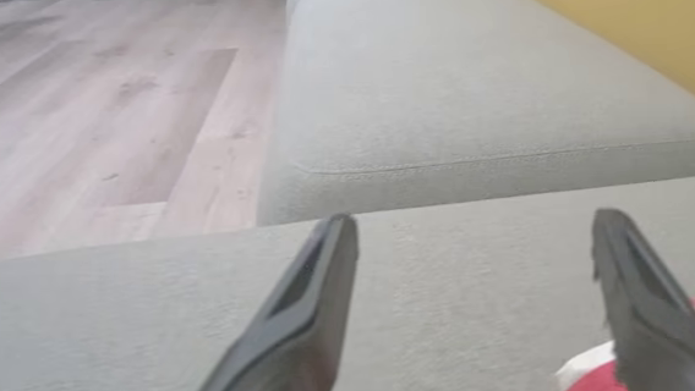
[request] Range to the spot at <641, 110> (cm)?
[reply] about 65.1 centimetres
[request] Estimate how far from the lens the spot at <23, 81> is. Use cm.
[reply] about 220.5 centimetres
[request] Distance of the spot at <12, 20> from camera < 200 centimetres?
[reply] no
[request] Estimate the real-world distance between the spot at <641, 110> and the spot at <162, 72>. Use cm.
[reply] about 184.9 centimetres
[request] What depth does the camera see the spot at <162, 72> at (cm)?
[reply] about 219.5 centimetres
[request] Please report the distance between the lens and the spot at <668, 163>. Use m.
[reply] about 0.611 metres
